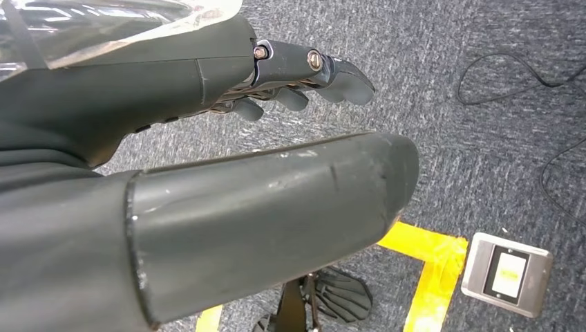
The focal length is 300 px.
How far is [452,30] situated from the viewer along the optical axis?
611mm

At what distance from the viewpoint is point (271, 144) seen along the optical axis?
2.562 ft

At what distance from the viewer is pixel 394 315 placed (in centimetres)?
61.5

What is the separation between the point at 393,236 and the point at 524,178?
261 millimetres

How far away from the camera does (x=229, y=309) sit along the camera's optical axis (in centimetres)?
80.2

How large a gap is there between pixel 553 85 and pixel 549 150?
117 mm

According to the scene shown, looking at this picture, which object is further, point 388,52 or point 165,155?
point 165,155

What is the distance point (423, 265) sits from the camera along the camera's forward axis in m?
0.597

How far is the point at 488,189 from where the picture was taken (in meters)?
0.563

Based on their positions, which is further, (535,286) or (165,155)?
(165,155)

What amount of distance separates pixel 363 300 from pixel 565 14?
2.156 feet

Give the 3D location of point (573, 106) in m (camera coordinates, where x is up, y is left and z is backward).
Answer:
(0.109, -0.490, -0.518)

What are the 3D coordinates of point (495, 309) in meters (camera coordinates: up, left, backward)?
(-0.258, -0.371, -0.541)

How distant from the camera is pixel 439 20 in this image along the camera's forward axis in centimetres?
62.2

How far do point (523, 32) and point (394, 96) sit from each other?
0.253 metres

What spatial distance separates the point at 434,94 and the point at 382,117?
0.369ft

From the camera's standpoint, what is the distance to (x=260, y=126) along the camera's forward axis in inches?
31.47

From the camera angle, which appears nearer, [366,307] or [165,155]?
[366,307]

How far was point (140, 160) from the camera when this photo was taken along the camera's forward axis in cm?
98.8

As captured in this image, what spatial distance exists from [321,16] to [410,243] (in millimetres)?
569

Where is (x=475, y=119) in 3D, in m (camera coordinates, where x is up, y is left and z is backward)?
(0.097, -0.358, -0.583)
